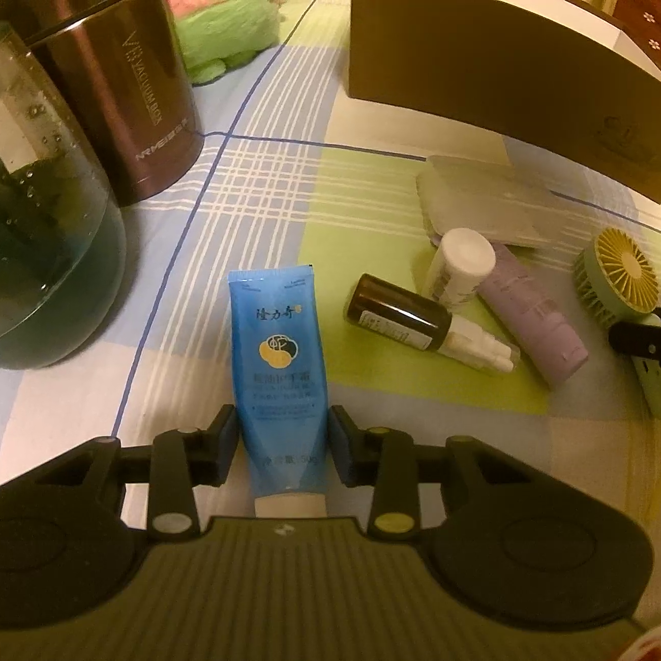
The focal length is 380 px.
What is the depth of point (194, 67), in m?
0.27
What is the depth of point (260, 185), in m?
0.24
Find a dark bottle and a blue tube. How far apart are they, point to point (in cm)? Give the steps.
Dark bottle: at (111, 58), depth: about 14.6 cm
Blue tube: at (278, 365), depth: about 15.2 cm
Difference across the image: about 17.6 cm
Depth difference = 15.2 - 14.6 = 0.6 cm
Total distance = sqrt(difference across the image^2 + depth difference^2) = sqrt(17.6^2 + 0.6^2) = 17.6 cm
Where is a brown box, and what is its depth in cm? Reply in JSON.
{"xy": [492, 65], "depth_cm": 19.9}
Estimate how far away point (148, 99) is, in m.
0.18
